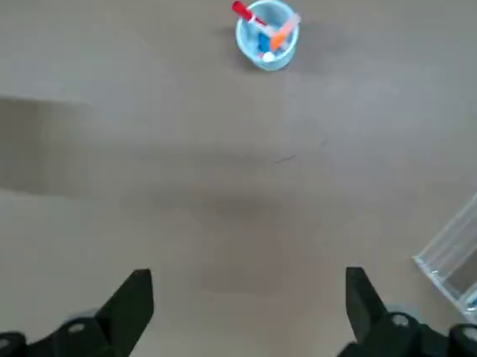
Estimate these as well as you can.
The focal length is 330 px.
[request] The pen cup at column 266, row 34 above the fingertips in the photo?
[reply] Yes.
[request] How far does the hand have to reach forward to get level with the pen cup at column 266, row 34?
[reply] 38.0 cm.
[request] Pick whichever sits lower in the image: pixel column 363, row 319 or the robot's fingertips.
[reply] Pixel column 363, row 319.
